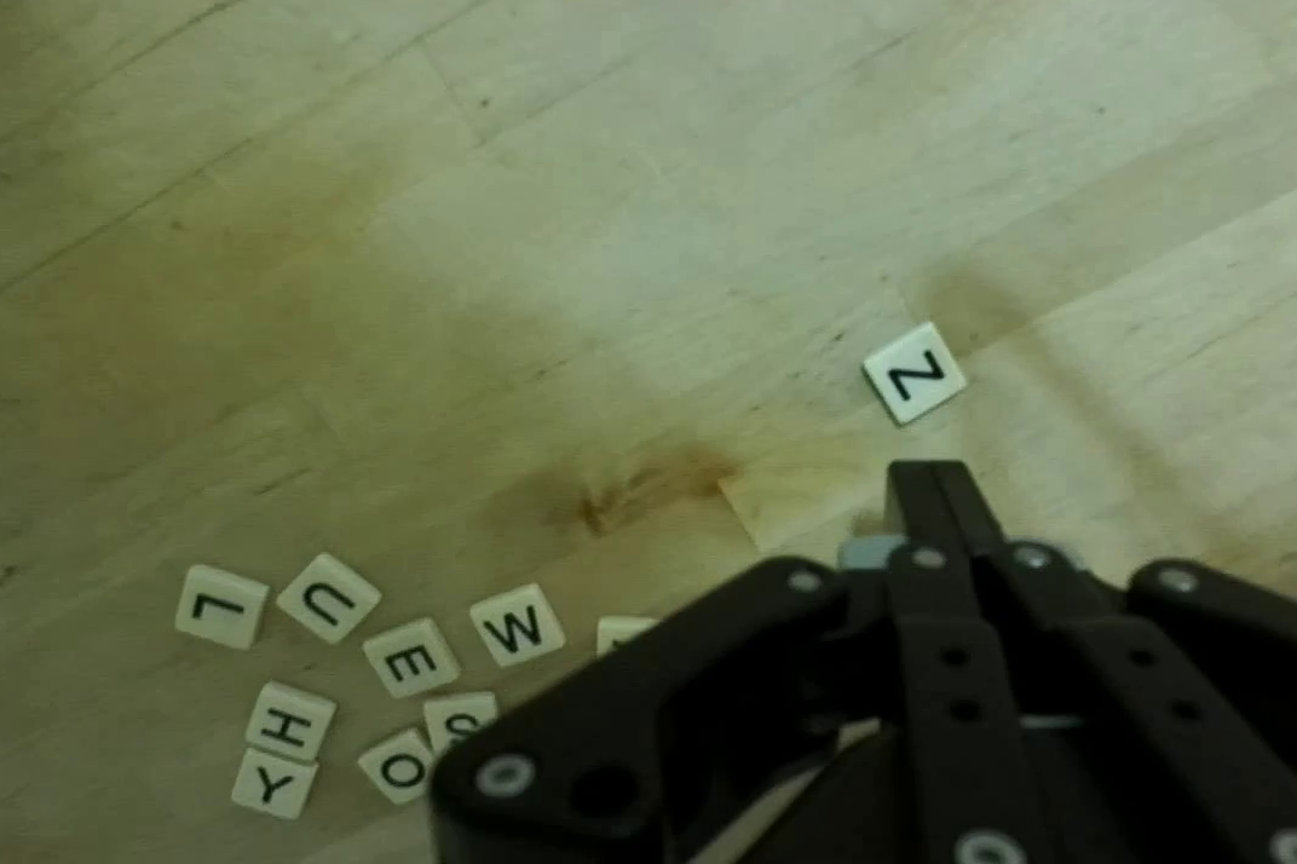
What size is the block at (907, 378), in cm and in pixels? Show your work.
Actual size ≈ 1.9 cm
Edge pixels: (880, 395), (949, 352)
Size in pixels = √((949 - 880)² + (395 - 352)²) = 81 px
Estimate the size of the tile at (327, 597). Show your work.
Actual size ≈ 1.9 cm
Edge pixels: (300, 574), (358, 623)
Size in pixels = √((358 - 300)² + (623 - 574)²) = 76 px
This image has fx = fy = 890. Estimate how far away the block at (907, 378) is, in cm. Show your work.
Distance = focal length × actual size / size in pixels = 890 × 1.9 / 81 = 20.9 cm
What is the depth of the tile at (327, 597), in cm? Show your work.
Distance = focal length × actual size / size in pixels = 890 × 1.9 / 76 = 22.2 cm
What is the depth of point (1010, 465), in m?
0.222
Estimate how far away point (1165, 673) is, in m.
0.095
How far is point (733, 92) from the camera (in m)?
0.189
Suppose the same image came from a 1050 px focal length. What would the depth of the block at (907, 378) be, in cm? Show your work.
Distance = focal length × actual size / size in pixels = 1050 × 1.9 / 81 = 24.6 cm
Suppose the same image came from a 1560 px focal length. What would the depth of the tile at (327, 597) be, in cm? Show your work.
Distance = focal length × actual size / size in pixels = 1560 × 1.9 / 76 = 39.0 cm
